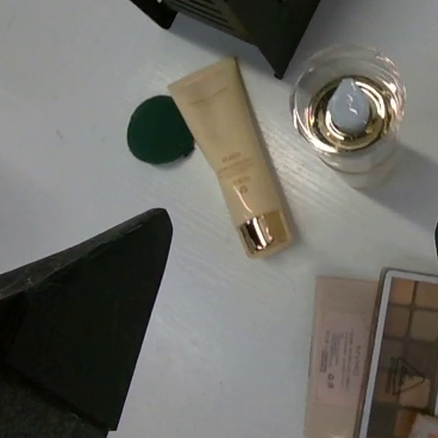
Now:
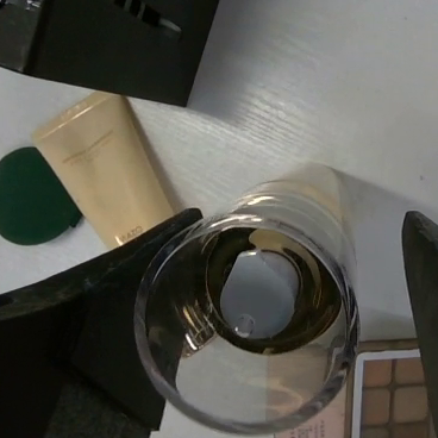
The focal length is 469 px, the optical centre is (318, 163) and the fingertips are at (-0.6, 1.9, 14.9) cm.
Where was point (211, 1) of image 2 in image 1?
[313, 2]
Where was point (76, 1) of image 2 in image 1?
out of view
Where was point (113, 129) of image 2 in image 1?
[228, 86]
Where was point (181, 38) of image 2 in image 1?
[291, 21]
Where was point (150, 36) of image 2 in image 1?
[276, 10]
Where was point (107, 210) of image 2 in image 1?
[216, 140]
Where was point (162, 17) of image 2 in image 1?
out of view
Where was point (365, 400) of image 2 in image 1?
[389, 314]
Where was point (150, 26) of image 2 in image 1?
[277, 2]
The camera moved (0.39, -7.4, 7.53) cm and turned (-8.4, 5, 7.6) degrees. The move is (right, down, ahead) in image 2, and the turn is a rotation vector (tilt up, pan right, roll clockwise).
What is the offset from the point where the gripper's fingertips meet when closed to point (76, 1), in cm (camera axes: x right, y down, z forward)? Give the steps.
In image 1: out of view, so can't triangulate
Estimated depth ≈ 13.2 cm
Right of the camera = (x - centre x) × depth / focal length = (76 - 318) × 13.2 / 469 = -6.8 cm
Down from the camera = (y - centre y) × depth / focal length = (1 - 163) × 13.2 / 469 = -4.6 cm
Offset = (right, down, depth) - fingertips = (-6.8, -4.6, 13.2) - (-0.6, 1.9, 14.9) = (-6.2, -6.5, -1.7) cm
Between the fingers? no
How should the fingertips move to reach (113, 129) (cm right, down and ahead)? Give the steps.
In image 1: (228, 86)
Lens distortion: small
Without the rotation = (228, 86) rotated by (8.4, -5, -7.6) degrees = (166, 27)
Parallax in y = 27 - 129 = -102 px
Pixels from centre = 27 - 163 = -136 px
Depth = (focal length × move down - pixels from centre × move ahead) / parallax = (469 × (-7.4) - (-136) × 7.53) / (-102) = (-3470.6 - (-1024.08)) / (-102) = -2446.52 / (-102) = 24.0 cm
Right of the camera = (x - centre x) × depth / focal length = (113 - 318) × 24.0 / 469 = -10.5 cm
Down from the camera = (y - centre y) × depth / focal length = (129 - 163) × 24.0 / 469 = -1.7 cm
Offset = (right, down, depth) - fingertips = (-10.5, -1.7, 24.0) - (-0.6, 1.9, 14.9) = (-9.9, -3.6, 9.1) cm
Between the fingers? no
